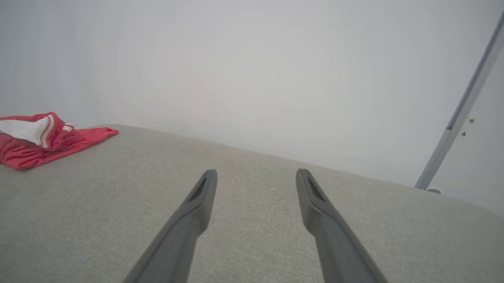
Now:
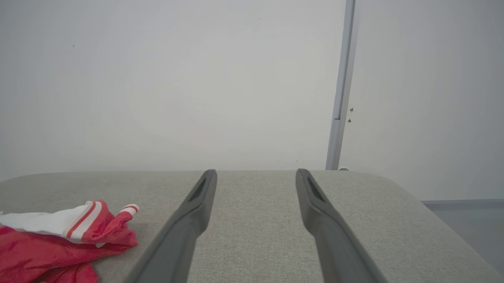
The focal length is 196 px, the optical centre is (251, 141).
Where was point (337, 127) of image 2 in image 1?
[444, 138]
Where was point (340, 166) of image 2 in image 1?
[431, 185]
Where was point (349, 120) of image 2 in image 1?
[463, 133]
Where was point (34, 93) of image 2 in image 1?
[128, 49]
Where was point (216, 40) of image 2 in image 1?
[321, 10]
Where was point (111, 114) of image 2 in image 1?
[193, 80]
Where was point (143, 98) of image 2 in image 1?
[226, 68]
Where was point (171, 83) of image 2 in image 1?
[257, 55]
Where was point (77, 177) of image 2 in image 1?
[157, 136]
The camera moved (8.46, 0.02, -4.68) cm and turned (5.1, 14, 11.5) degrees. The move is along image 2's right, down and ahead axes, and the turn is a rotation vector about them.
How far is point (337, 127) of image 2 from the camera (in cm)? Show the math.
In image 1: (444, 138)
Lens distortion: too large to triangulate
Depth ≈ 67.5 cm
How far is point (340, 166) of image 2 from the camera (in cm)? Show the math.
In image 1: (431, 185)
Lens distortion: too large to triangulate
Depth ≈ 73.2 cm
